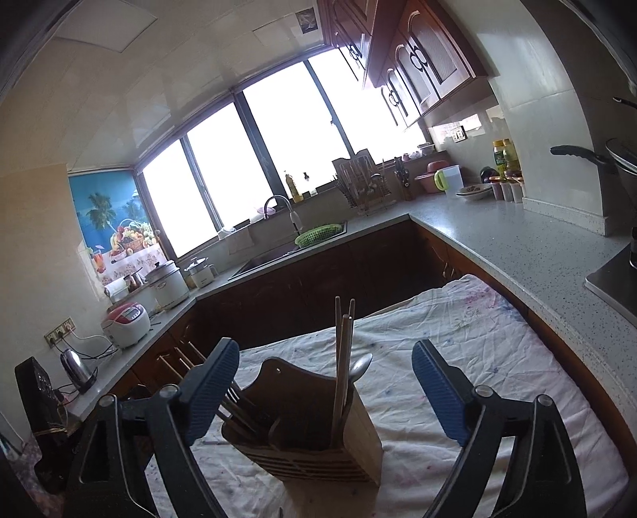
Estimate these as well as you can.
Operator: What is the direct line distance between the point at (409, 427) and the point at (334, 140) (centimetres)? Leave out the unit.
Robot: 193
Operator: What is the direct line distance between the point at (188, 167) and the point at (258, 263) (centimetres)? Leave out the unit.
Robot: 123
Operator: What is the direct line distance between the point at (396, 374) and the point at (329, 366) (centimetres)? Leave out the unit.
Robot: 14
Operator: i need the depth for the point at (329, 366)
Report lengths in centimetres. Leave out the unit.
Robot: 46
